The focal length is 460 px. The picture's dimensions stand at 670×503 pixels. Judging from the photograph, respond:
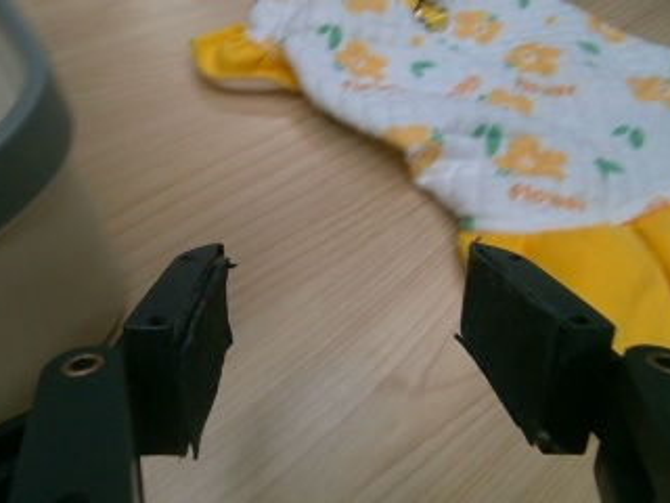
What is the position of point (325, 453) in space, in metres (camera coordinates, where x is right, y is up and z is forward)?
(-0.003, -0.062, 0.140)

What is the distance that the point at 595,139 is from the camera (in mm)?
220

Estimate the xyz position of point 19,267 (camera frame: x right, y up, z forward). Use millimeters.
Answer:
(-75, -4, 102)

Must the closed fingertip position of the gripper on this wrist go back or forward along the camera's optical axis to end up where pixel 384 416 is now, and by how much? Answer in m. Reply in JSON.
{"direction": "forward", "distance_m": 0.034}

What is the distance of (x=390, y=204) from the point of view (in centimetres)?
20.1

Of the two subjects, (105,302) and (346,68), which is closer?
(105,302)

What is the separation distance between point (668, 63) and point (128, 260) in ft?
0.96

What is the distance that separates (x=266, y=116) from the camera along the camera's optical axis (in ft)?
0.76

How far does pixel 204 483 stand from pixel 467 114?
18.6 centimetres

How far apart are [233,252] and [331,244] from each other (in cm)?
4.0

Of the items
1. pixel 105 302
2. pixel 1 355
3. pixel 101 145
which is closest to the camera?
pixel 1 355

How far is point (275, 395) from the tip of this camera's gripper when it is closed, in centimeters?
5.7

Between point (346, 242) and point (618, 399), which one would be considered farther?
point (346, 242)

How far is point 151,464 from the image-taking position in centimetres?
13.4

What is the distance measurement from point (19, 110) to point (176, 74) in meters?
0.18

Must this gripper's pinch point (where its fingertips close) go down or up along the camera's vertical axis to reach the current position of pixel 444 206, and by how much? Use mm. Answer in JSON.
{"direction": "up", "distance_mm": 27}

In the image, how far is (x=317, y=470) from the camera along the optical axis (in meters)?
0.14

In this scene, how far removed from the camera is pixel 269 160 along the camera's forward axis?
21.3 cm

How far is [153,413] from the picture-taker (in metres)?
0.07

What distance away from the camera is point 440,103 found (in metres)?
0.22

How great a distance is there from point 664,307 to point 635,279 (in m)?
0.01

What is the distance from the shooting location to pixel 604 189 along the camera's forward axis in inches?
8.03

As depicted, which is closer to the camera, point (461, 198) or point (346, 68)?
point (461, 198)

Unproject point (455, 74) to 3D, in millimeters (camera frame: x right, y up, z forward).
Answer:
(62, 91, 239)

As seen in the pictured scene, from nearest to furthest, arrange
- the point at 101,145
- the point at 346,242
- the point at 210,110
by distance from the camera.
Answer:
the point at 346,242
the point at 101,145
the point at 210,110

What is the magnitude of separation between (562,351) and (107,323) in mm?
140

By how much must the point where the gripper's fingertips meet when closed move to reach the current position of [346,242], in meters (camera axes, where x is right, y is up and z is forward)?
(0.004, 0.011, 0.074)
